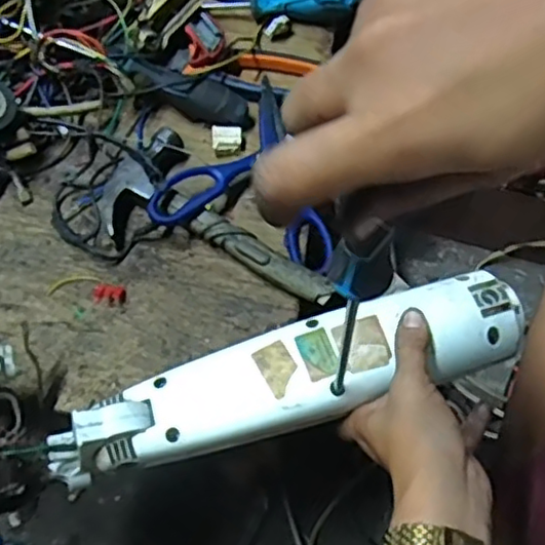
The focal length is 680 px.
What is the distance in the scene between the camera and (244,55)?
2.084 feet

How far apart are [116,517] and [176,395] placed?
38.5 cm

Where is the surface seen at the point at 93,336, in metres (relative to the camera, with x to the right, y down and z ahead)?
(-0.132, 0.047, 0.510)

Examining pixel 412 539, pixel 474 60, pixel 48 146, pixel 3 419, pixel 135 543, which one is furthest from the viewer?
pixel 135 543

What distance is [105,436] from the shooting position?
424mm

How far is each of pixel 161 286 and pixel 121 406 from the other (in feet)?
0.39

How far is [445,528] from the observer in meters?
0.34

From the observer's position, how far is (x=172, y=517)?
764 mm

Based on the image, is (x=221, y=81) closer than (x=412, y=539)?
No

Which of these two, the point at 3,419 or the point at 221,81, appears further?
the point at 221,81

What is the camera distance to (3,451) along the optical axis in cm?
41.6

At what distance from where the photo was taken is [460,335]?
0.45 m

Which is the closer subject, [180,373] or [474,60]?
[474,60]

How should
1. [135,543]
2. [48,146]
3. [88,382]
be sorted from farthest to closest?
1. [135,543]
2. [48,146]
3. [88,382]

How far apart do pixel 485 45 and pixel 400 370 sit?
0.857 feet

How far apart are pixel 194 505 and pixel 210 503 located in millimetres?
18

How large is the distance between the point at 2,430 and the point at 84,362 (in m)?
0.08

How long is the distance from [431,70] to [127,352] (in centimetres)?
37.1

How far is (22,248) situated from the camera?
21.29 inches

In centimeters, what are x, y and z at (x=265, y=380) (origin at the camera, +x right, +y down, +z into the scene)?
(-0.5, 6.9, 44.2)

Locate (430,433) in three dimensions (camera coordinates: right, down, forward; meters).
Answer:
(0.086, 0.088, 0.377)

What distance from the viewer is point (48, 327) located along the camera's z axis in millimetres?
512

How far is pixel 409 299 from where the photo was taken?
472 mm
